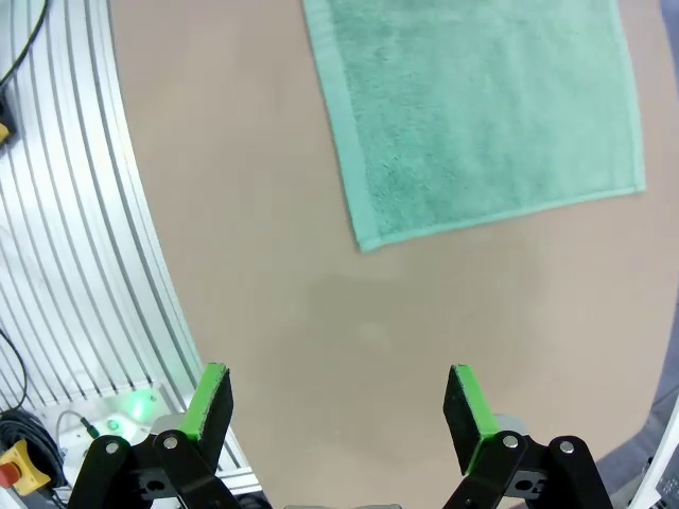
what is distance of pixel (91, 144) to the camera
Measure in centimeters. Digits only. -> 35.6
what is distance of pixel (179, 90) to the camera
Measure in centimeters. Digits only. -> 24.1
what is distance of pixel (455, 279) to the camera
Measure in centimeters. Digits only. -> 32.0
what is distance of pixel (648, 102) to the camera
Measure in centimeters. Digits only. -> 30.6
